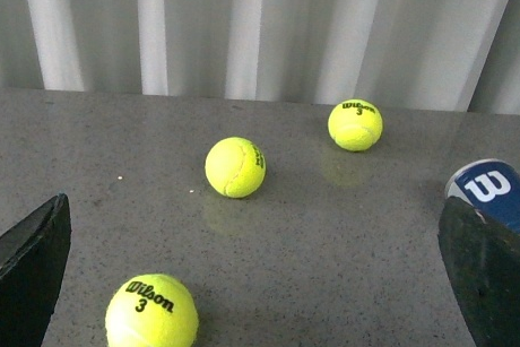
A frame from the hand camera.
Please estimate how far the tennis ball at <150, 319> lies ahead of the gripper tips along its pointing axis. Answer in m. 0.123
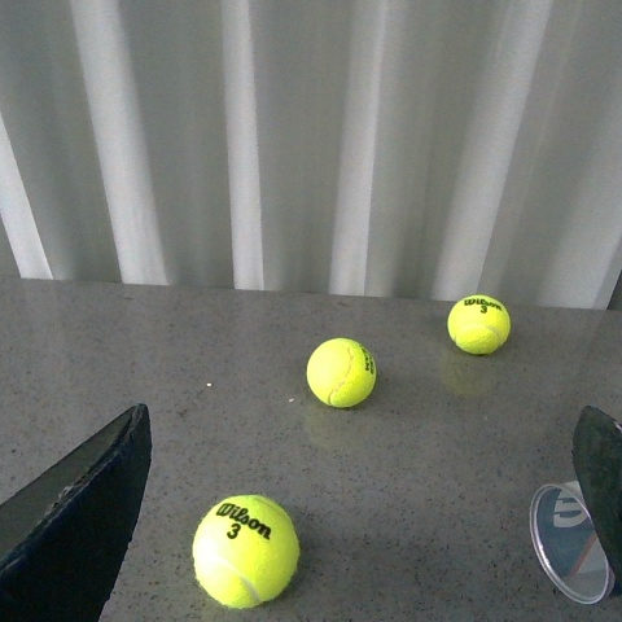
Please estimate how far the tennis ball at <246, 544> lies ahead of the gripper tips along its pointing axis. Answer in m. 0.124
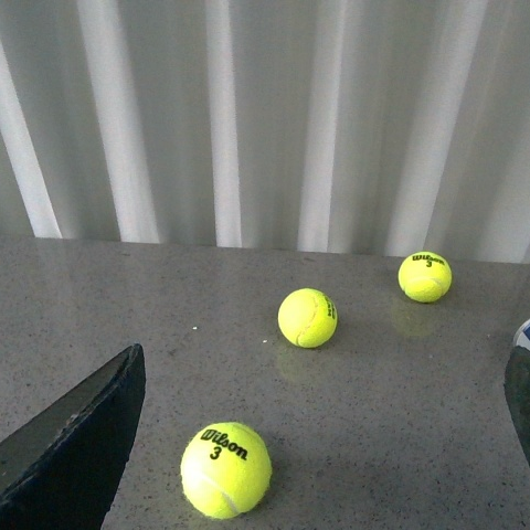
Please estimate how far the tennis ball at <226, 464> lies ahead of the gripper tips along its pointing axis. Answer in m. 0.124
